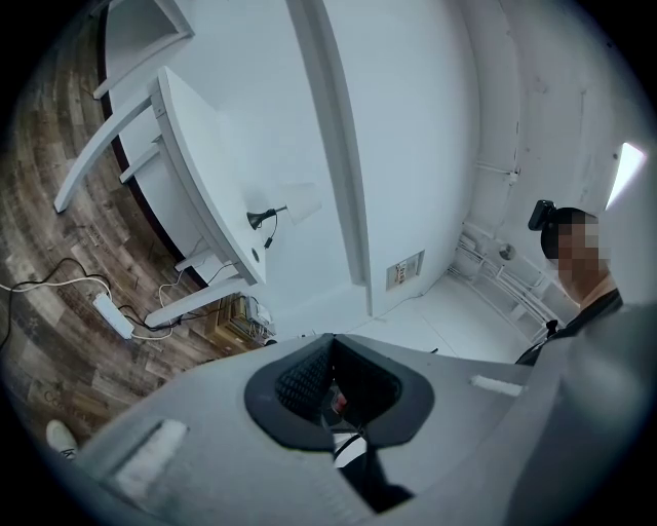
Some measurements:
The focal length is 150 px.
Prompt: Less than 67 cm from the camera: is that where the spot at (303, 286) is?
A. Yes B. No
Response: B.

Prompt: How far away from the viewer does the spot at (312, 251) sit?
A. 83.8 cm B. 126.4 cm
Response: B.

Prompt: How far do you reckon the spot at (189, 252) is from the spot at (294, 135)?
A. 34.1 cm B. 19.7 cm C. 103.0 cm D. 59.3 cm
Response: C.

